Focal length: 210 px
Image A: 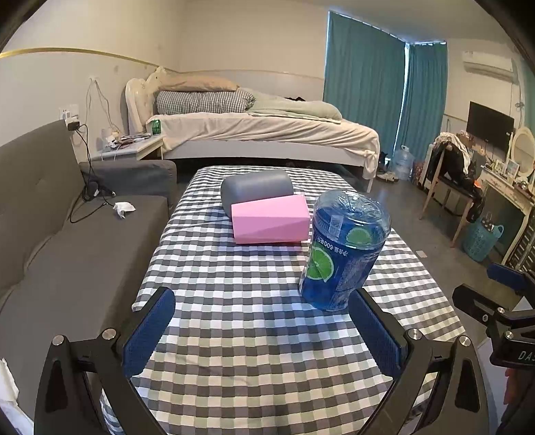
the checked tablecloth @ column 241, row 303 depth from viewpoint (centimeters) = 20
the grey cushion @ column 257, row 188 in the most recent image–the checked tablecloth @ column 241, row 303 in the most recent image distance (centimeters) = 17
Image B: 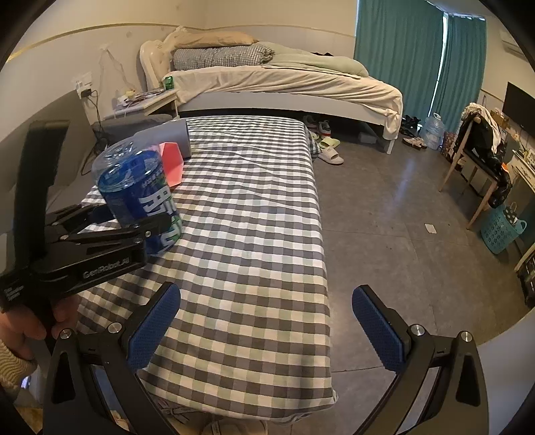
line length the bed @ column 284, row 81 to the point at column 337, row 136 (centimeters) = 72
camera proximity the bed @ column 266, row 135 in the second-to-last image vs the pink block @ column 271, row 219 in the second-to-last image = pink block
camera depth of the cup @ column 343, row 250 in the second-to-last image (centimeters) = 16
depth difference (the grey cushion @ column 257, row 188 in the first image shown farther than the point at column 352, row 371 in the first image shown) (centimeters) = 17
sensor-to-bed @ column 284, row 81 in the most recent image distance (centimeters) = 126
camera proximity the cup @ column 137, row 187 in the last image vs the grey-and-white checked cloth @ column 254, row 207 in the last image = cup
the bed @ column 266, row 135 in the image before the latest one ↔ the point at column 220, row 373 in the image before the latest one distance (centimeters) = 160
